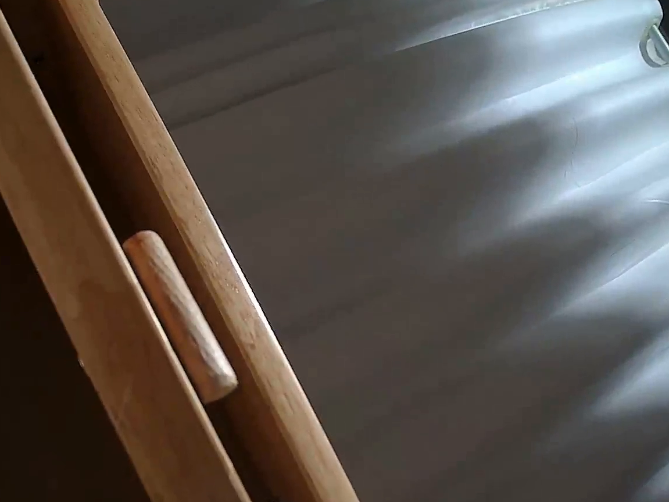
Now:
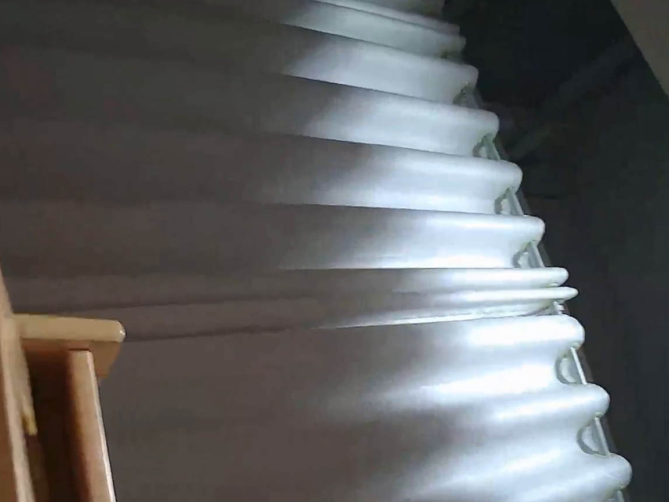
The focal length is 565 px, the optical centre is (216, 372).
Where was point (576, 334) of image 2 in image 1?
[653, 9]
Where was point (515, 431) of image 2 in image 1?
[616, 126]
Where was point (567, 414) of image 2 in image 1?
[666, 98]
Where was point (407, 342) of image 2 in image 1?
[471, 51]
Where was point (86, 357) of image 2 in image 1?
out of view
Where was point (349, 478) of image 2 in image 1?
[447, 216]
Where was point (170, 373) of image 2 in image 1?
[217, 156]
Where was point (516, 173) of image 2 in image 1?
out of view
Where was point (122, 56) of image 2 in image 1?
out of view
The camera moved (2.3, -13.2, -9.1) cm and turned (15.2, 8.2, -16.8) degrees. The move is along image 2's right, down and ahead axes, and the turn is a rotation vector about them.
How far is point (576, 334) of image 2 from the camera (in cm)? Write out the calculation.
In image 1: (653, 9)
Lens distortion: too large to triangulate
Depth ≈ 172.9 cm
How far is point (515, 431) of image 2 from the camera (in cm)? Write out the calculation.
In image 1: (616, 126)
Lens distortion: too large to triangulate
Depth ≈ 155.5 cm
